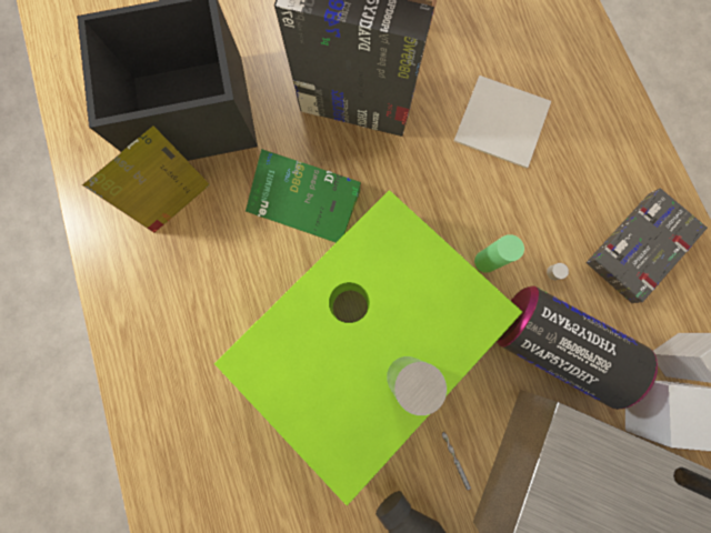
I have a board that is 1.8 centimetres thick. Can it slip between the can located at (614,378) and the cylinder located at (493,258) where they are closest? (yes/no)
Yes.

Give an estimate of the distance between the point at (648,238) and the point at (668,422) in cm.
About 17.8 centimetres.

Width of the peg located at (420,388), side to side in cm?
About 3.5 centimetres.

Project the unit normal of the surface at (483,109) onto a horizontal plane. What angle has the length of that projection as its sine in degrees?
About 0 deg.

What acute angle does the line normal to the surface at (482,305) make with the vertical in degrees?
About 0 deg.

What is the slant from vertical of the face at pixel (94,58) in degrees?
About 0 deg.

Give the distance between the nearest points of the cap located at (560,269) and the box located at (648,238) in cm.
About 2.7 centimetres.

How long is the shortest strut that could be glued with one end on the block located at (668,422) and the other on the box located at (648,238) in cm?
About 7.6 centimetres.

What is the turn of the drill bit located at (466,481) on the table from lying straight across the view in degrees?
About 66 deg.

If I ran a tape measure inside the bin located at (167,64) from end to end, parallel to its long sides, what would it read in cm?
About 11.6 centimetres.

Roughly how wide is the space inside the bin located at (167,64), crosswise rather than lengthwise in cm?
About 10.2 centimetres.

